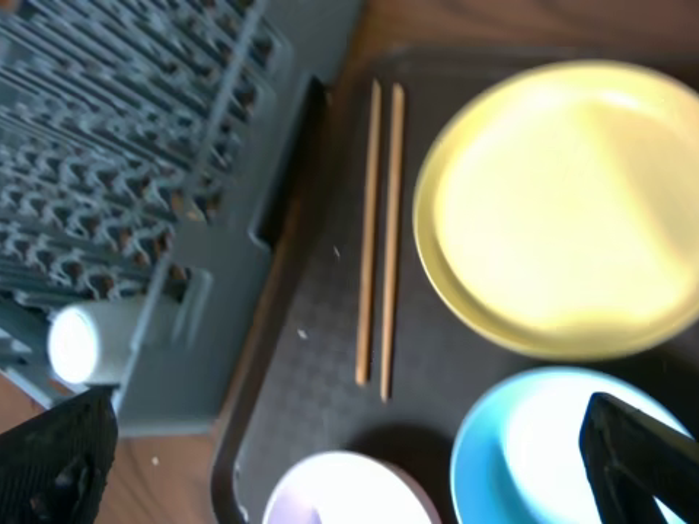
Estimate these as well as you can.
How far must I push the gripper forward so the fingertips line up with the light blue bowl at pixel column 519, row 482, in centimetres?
roughly 12.7 cm

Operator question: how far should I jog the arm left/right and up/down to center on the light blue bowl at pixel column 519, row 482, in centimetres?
right 10.4 cm, down 16.4 cm

